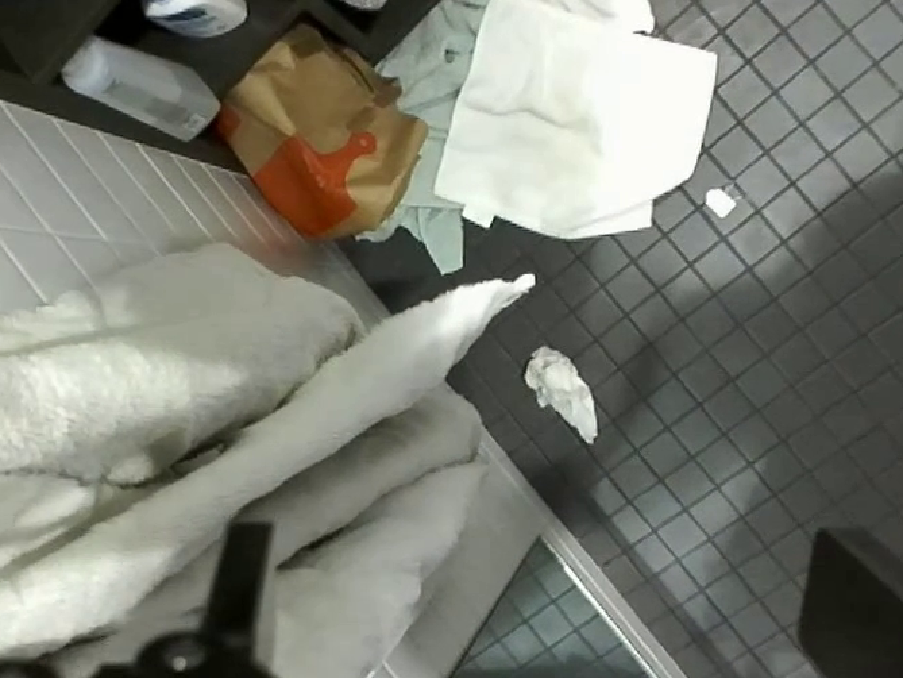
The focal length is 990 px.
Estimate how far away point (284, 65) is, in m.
1.154
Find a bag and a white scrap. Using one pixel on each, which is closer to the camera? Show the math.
Bag: at (315, 128), depth: about 115.5 cm
White scrap: at (555, 382), depth: about 145.6 cm
Comparison: 115.5 < 145.6
Closer to the camera: bag
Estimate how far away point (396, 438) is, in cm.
61.3
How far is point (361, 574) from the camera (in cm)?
48.9
